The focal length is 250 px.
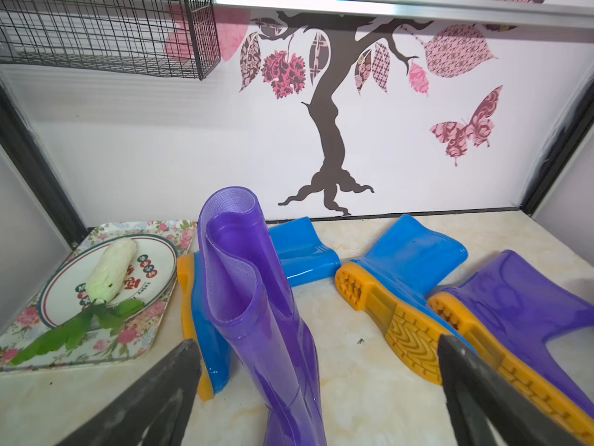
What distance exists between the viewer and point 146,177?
0.574 m

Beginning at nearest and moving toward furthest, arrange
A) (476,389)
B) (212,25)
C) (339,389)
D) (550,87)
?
1. (476,389)
2. (339,389)
3. (212,25)
4. (550,87)

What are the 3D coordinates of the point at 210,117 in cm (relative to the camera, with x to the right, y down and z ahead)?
(-17.5, -20.3, 51.7)

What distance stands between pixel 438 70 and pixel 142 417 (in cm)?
65.5

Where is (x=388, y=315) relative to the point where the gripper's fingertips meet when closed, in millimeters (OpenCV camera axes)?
(138, 87, 288)

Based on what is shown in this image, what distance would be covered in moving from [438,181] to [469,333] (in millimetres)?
420

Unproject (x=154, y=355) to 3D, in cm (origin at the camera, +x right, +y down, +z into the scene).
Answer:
(-20.9, 18.2, 38.8)

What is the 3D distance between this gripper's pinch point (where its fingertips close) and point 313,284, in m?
0.393

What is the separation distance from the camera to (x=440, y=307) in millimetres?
389

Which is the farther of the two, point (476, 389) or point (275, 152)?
point (275, 152)

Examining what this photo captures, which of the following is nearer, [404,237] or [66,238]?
[404,237]

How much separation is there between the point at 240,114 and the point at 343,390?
49.5cm

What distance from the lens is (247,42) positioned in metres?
0.451

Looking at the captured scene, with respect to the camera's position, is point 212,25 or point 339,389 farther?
point 212,25

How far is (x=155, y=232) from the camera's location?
0.588 m

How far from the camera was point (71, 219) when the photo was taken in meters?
0.581

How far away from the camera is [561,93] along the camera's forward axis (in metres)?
0.551

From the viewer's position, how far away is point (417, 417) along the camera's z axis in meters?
0.324

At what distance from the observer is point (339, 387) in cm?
35.1

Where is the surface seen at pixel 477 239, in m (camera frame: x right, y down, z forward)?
(0.440, 0.036, 0.577)

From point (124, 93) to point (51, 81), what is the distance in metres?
0.113

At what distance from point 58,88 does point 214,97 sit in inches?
10.49

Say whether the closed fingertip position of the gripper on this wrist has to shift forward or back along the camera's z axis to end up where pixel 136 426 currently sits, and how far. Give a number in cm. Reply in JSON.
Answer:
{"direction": "back", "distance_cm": 2.8}

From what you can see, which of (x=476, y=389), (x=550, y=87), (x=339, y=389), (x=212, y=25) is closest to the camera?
(x=476, y=389)

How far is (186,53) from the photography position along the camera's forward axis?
0.439 meters

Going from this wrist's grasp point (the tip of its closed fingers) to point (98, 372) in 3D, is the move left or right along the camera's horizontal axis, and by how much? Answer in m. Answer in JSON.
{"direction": "left", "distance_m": 0.282}

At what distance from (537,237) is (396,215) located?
0.342 metres
